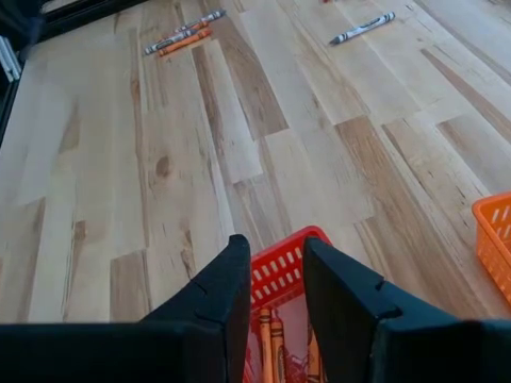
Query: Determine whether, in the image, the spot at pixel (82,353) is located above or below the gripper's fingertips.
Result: below
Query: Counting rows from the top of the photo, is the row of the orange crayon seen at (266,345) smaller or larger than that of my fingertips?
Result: larger
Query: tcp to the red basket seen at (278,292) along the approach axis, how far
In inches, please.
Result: 5.3
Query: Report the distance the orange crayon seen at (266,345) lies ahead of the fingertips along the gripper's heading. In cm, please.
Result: 10.6
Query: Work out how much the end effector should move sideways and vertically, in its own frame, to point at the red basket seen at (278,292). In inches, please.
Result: 0.5 to the right, then 4.6 down
